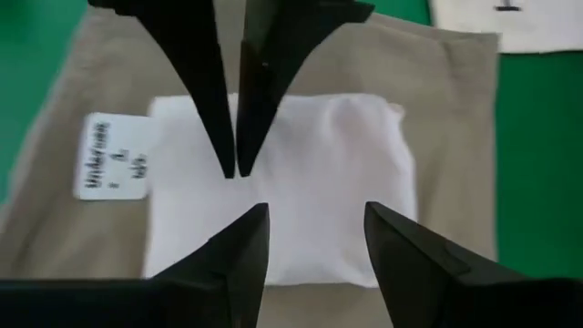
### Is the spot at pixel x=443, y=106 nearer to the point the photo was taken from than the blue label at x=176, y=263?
No blue label in view, so I can't say.

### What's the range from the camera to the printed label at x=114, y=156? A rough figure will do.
Approximately 162 millimeters.

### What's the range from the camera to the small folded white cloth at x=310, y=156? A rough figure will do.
That's 157 millimeters.

